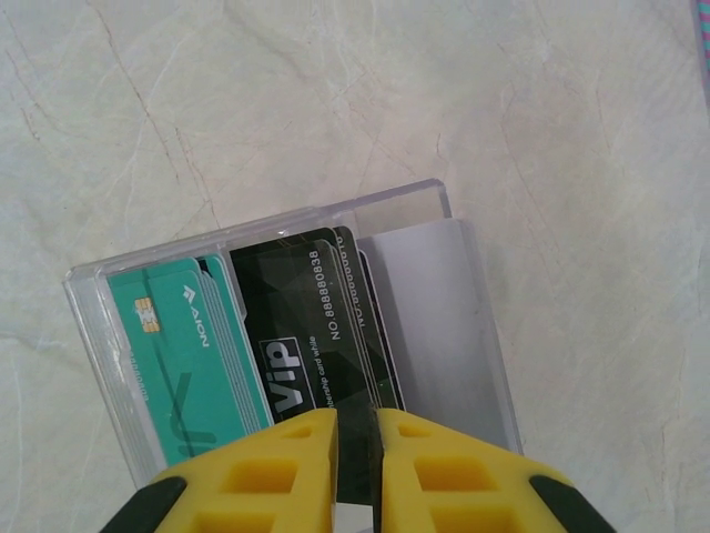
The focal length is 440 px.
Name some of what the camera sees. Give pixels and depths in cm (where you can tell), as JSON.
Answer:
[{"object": "black card", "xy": [311, 321], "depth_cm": 12.6}, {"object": "clear tray", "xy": [440, 199]}, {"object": "cards", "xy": [176, 355], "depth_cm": 12.9}]

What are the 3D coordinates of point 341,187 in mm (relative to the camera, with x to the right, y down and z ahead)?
(-4, -34, 186)

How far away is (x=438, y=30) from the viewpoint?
0.20 metres

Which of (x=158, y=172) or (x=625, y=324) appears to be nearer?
(x=158, y=172)

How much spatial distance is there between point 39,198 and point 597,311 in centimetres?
26.7

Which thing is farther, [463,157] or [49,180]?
[463,157]

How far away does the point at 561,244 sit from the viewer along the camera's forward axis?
0.758ft

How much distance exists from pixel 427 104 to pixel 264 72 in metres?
0.07

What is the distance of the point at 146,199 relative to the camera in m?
0.16

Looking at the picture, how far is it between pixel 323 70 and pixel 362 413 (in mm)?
137

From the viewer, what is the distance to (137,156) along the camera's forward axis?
0.16m

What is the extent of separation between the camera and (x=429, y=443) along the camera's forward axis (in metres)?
0.07

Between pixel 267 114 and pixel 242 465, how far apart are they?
141mm

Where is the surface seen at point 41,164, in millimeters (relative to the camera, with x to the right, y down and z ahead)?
(-106, -35, 148)

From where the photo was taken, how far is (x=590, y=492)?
0.25 m

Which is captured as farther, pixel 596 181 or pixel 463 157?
pixel 596 181

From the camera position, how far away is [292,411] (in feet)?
0.43

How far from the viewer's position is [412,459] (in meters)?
0.07
